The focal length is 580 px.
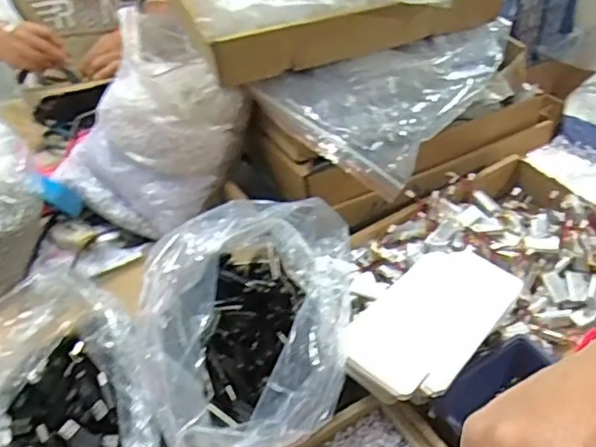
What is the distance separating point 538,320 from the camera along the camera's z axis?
0.605m

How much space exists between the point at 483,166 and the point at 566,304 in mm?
259

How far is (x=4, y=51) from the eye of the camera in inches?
44.34

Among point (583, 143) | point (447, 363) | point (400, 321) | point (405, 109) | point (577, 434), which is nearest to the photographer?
point (577, 434)

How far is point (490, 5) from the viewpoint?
754mm

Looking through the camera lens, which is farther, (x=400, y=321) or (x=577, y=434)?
(x=400, y=321)

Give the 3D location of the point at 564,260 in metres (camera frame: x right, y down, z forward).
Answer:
(0.306, 0.042, 0.643)

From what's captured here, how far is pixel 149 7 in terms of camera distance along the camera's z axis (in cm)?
132.5

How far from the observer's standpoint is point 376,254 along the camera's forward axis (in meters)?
0.636

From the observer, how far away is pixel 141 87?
2.411ft

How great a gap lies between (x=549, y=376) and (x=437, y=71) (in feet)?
1.846

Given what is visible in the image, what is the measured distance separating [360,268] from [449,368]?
17.9 cm

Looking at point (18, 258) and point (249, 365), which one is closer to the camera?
point (249, 365)

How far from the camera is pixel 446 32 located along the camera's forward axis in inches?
29.53

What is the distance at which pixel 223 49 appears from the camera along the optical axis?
669mm

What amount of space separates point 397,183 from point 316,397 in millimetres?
276

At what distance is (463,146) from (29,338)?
62.6 centimetres

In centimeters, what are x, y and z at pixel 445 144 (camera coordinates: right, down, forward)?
(21.9, -11.5, 85.5)

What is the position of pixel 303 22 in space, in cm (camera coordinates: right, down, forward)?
(0.9, -22.8, 68.4)

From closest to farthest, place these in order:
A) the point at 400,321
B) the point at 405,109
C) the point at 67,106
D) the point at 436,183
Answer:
the point at 400,321 → the point at 405,109 → the point at 436,183 → the point at 67,106

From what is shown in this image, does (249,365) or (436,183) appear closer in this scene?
(249,365)

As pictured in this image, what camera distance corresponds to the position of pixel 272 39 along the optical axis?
672 millimetres
